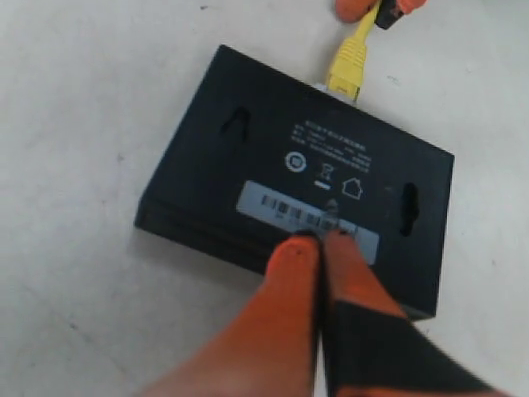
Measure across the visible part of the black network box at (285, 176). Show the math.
Physical span ≈ 7.8 cm
Edges: (175, 134), (443, 236)
Span in pixels = √((443 − 175)² + (236 − 134)²) = 287 px
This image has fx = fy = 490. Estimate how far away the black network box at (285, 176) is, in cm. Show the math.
Distance from the camera = focal length × physical span / span in pixels = 490 × 7.8 / 287 = 13.3 cm
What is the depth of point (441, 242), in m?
0.139
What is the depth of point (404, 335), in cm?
7.5
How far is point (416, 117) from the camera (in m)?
0.188
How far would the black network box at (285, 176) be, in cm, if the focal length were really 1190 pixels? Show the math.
Distance from the camera = focal length × physical span / span in pixels = 1190 × 7.8 / 287 = 32.3 cm
